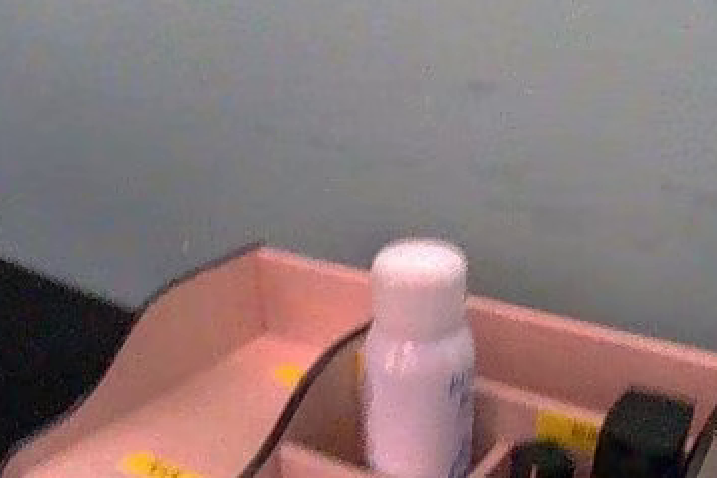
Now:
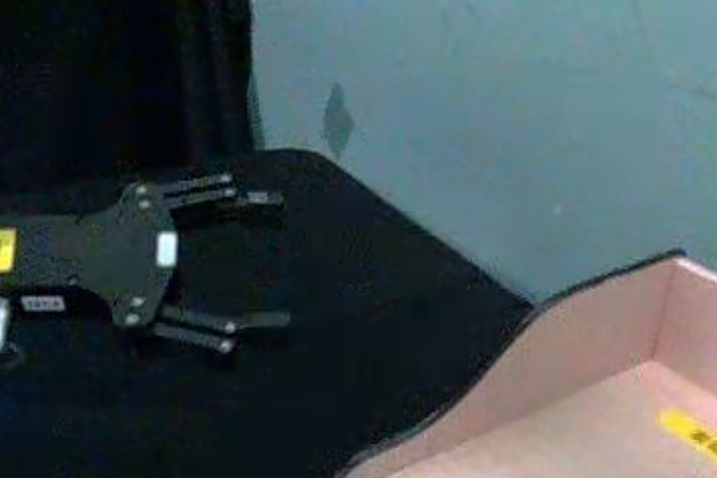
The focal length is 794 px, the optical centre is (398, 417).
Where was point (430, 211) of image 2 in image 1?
[85, 275]
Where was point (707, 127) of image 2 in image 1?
[272, 155]
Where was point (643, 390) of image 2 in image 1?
[258, 356]
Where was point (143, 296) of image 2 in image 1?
out of view
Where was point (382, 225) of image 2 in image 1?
[42, 296]
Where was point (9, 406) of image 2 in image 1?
out of view
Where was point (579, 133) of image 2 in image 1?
[185, 179]
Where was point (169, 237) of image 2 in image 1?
out of view
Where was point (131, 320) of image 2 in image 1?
out of view
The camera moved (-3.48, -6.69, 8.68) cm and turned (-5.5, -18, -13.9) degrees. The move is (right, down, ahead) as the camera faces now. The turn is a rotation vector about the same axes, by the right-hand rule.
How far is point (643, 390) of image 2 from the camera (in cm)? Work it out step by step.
Same point in image 1: (258, 356)
Lens distortion: small
Corrected for the turn = (258, 356) rotated by (5.5, 18, 13.9) degrees = (536, 277)
Shift in y = 277 - 390 = -113 px
Pixels from centre = 277 - 417 = -140 px
Depth = (focal length * move down - pixels from centre * move ahead) / shift = (794 * (-6.69) - (-140) * 8.68) / (-113) = (-5311.86 - (-1215.2)) / (-113) = -4096.66 / (-113) = 36.3 cm
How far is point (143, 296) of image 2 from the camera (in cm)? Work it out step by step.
Same point in image 1: out of view, so can't triangulate
Depth by eye ~ 35.2 cm
